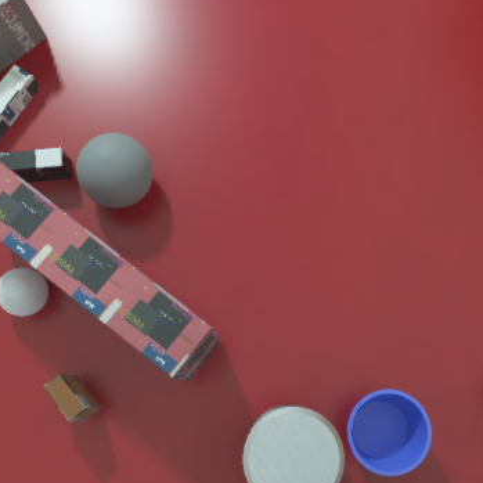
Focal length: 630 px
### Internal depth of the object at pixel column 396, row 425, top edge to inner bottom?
0.045m

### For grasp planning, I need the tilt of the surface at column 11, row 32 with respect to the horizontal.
90 deg

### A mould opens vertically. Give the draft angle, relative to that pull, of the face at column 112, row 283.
90 deg

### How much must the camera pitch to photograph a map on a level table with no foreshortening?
14 deg

